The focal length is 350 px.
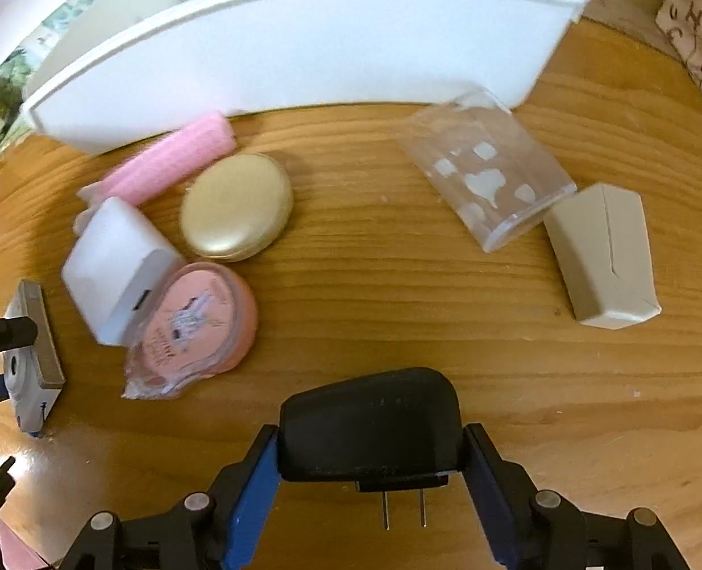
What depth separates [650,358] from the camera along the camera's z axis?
116 millimetres

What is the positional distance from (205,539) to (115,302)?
0.11 m

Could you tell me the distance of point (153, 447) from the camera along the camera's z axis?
0.460 feet

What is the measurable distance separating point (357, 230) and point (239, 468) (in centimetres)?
10.4

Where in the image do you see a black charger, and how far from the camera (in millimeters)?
(369, 422), 97 millimeters

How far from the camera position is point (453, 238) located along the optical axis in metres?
0.14

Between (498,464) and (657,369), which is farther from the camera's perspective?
(657,369)

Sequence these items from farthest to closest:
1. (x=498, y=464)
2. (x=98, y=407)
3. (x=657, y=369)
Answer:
1. (x=98, y=407)
2. (x=657, y=369)
3. (x=498, y=464)

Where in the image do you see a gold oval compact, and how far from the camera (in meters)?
(236, 207), 0.145 meters

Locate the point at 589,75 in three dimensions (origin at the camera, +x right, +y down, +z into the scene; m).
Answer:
(0.148, -0.146, 0.159)

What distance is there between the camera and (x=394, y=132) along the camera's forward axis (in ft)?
0.53

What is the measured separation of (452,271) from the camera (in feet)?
0.46

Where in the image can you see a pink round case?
[198, 325]

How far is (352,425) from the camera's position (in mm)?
98

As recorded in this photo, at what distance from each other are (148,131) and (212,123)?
64mm

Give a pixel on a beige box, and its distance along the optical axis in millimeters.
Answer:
[605,263], 108 millimeters

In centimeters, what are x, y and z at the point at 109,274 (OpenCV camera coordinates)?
(-11.0, -0.9, 13.3)

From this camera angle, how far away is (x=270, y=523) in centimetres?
12.3

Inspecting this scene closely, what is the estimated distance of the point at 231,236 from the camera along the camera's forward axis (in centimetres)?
14.2

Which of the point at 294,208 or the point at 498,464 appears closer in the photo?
the point at 498,464

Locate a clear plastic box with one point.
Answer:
(488, 172)

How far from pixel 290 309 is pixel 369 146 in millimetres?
85
